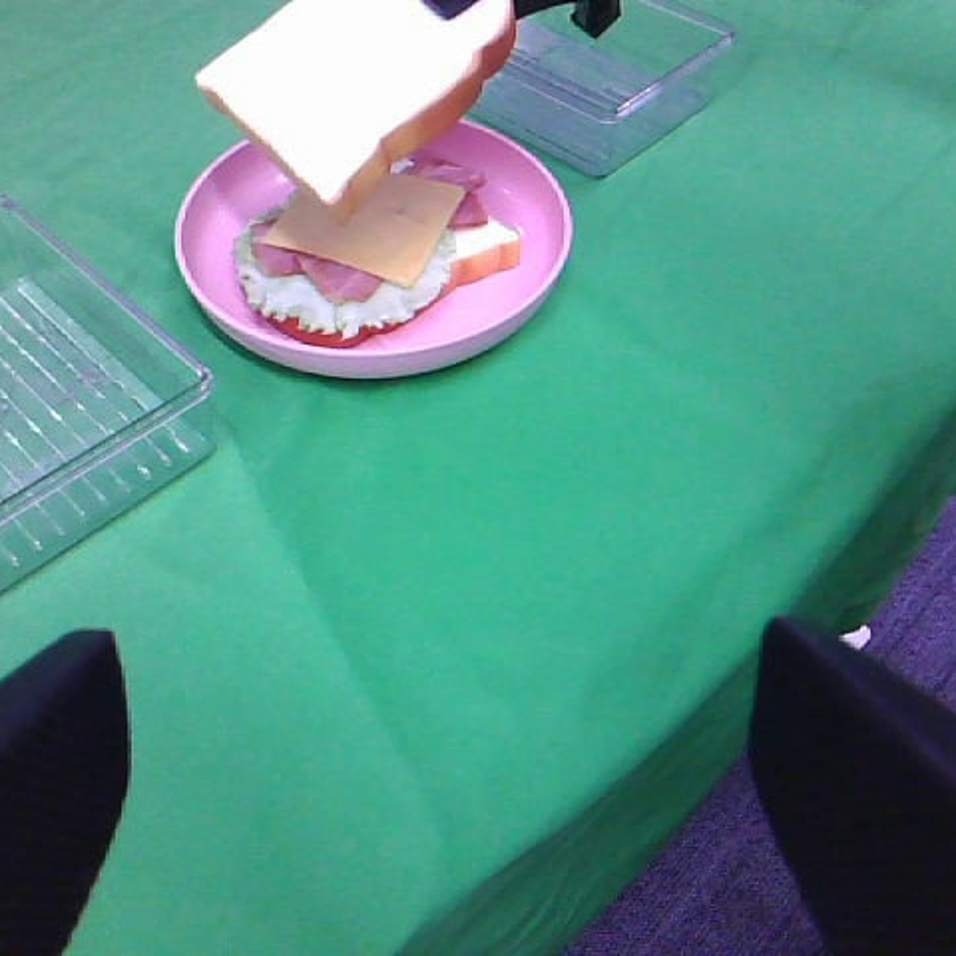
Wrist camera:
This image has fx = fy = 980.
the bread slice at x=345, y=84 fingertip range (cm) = 36.6
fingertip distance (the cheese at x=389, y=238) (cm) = 41.3
